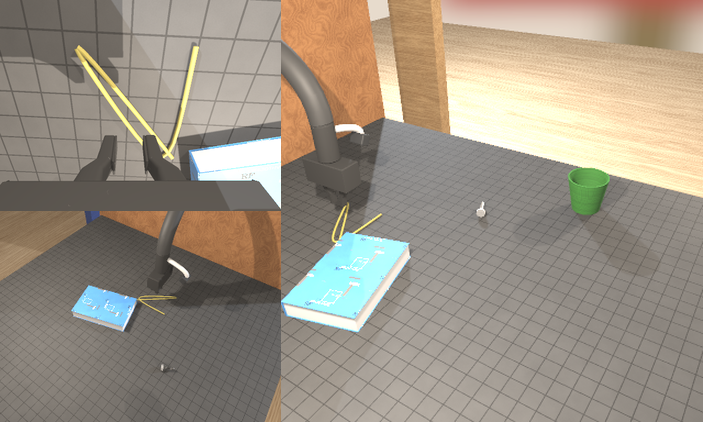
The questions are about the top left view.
What move in the plane at right angles to the fingers makes the tool tip face the book head-on, in inches? Answer: 4.3 in right, then 1.8 in down.
In gripper-forward terms, how far away is the book from the tips, in inches? Answer: 0.9 in.
